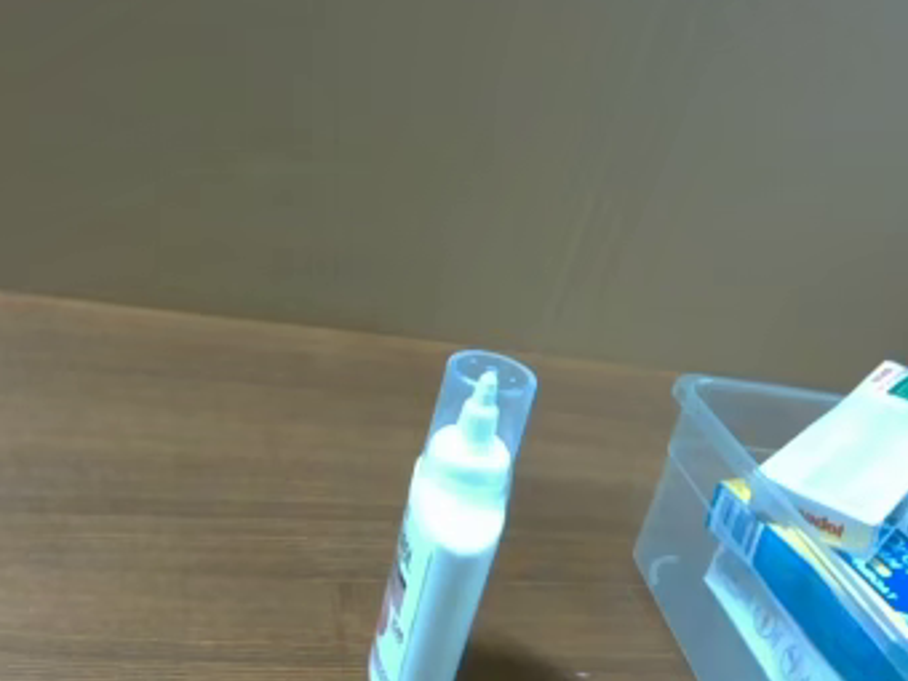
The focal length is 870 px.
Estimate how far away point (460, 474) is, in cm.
27.5
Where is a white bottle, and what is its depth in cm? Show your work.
Location: (463, 474)
Edge pixels: (402, 532), (493, 554)
Apparent span = √((493 - 402)² + (554 - 532)²) = 94 px
Real span ≈ 3.0 cm
Distance from the camera = focal length · real span / apparent span = 870 · 3.0 / 94 = 27.8 cm
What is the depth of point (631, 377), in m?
0.649
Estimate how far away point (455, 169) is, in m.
0.570
